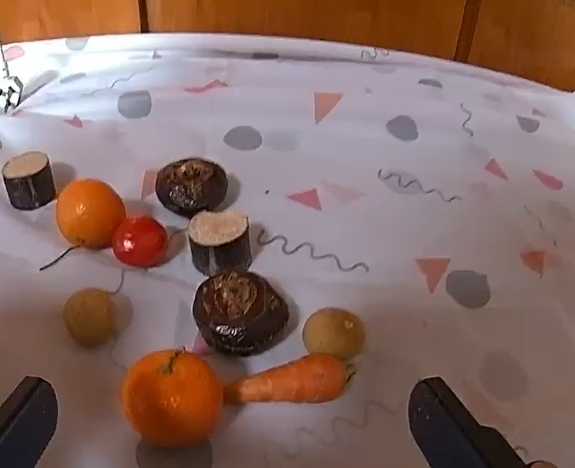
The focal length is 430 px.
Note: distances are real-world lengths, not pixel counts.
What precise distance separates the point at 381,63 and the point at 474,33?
13.6 centimetres

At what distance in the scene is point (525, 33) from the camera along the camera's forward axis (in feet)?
1.466

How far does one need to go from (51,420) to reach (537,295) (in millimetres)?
268

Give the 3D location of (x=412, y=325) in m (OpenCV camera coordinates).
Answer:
(0.067, 0.047, 0.217)

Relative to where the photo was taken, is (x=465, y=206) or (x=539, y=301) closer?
(x=539, y=301)

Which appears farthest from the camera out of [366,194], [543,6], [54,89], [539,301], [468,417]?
[543,6]

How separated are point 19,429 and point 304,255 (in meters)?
0.189

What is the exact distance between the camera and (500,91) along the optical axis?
1.527 feet

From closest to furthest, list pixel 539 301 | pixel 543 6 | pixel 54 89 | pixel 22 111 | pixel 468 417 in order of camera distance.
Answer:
pixel 468 417 → pixel 539 301 → pixel 22 111 → pixel 54 89 → pixel 543 6

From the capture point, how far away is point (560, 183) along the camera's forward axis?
0.351m

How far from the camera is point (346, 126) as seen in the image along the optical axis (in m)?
0.356

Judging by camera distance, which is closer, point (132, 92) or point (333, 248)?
point (333, 248)

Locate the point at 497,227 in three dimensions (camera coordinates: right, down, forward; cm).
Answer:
(15.5, -0.6, 29.0)

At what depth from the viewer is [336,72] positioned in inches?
17.16

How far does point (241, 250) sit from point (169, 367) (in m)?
0.091

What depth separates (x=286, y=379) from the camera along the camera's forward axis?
171 mm

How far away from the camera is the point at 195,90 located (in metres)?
0.345

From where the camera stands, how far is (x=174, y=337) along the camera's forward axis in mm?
194

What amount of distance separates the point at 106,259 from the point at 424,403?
0.608 ft

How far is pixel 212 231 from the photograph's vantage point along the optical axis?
223 millimetres

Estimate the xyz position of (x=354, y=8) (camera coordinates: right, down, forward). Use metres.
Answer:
(0.084, -0.259, 0.444)

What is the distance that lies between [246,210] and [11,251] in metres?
0.150

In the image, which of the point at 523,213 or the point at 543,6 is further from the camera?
the point at 543,6
